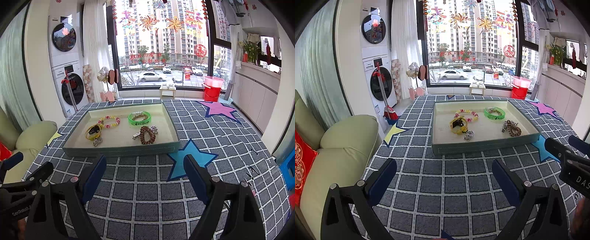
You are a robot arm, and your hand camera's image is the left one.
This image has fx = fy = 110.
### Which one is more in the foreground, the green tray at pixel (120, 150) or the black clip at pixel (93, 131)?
The green tray is closer to the camera.

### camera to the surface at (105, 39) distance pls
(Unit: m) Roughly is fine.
Depth: 1.48 m.

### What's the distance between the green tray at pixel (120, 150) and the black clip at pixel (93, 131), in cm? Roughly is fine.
14 cm

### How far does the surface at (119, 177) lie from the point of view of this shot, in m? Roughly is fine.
The depth is 0.20 m.

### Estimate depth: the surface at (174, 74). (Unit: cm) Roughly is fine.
188 cm, roughly.

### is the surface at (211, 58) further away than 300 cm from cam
no

